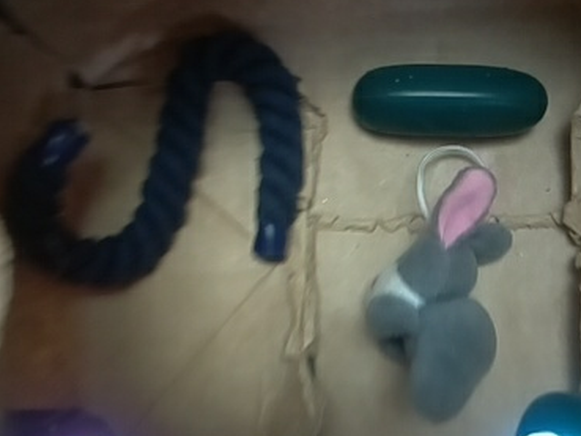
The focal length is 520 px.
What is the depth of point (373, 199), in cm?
20.7
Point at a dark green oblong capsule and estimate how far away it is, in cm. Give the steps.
Pixel: (413, 98)
Endpoints: (353, 101), (547, 101)
Apparent span = 547 − 353 = 194 px
Actual span ≈ 7.1 cm
Depth = focal length × actual span ÷ apparent span = 520 × 7.1 ÷ 194 = 19.0 cm
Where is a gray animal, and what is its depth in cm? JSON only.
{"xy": [424, 318], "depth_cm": 16.5}
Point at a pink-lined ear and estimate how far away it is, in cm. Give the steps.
Pixel: (466, 203)
Endpoints: (441, 238), (489, 171)
Apparent span = √((489 − 441)² + (238 − 171)²) = 82 px
Actual span ≈ 2.6 cm
Depth = focal length × actual span ÷ apparent span = 520 × 2.6 ÷ 82 = 16.5 cm
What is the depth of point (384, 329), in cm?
17.1
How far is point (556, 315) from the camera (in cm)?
19.9
